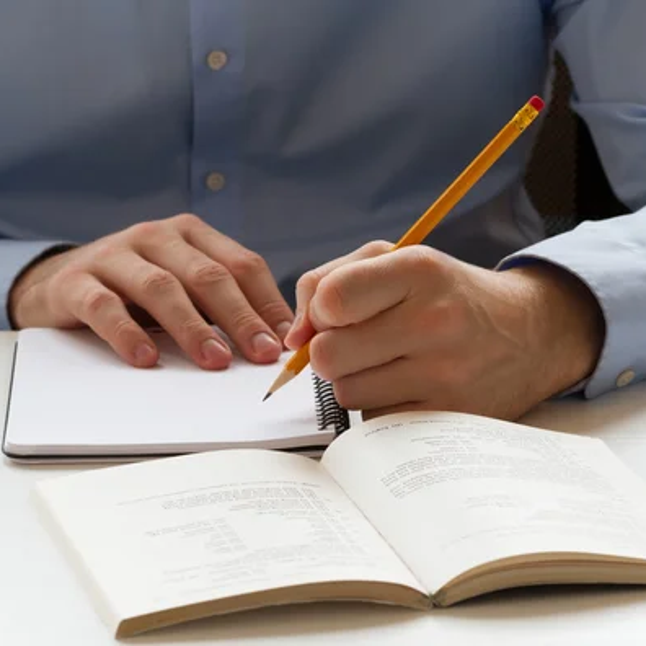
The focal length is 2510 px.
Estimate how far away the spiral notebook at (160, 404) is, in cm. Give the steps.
Opposite edges: (5, 414), (359, 414)
Physical size ≈ 17.3 cm
Size in the image = 359 - 5 = 354 px
Distance = focal length · physical size / size in the image = 2510 · 17.3 / 354 = 122.7 cm
